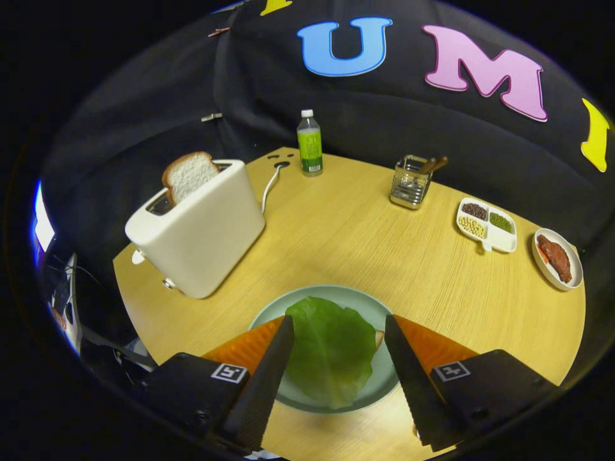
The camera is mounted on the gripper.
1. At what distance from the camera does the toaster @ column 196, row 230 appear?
about 0.270 m
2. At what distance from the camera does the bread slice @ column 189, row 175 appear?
about 0.282 m
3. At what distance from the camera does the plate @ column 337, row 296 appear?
about 0.278 m
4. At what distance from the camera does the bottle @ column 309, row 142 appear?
about 0.518 m
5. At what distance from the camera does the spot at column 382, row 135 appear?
about 0.552 m
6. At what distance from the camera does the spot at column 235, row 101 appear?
about 0.770 m
